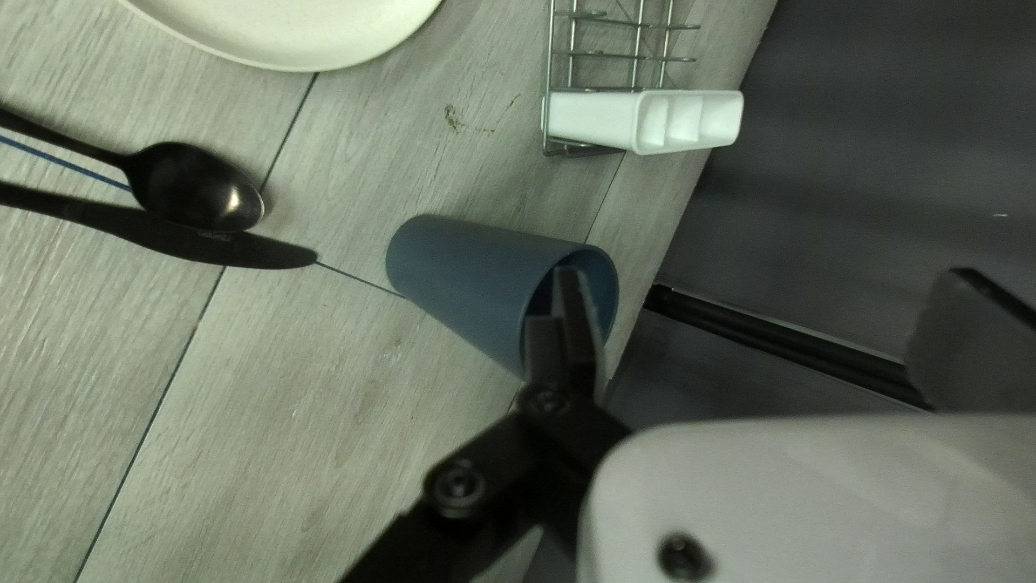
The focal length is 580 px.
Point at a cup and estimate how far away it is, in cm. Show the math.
Position in the image: (478, 272)
Edges: (487, 354), (511, 230)
Size in pixels = √((511 − 487)² + (354 − 230)²) = 126 px
Actual size ≈ 7.4 cm
Depth = focal length × actual size ÷ size in pixels = 580 × 7.4 ÷ 126 = 34.1 cm
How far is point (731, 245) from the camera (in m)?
0.721
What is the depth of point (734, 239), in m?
0.720
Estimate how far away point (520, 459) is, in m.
0.103
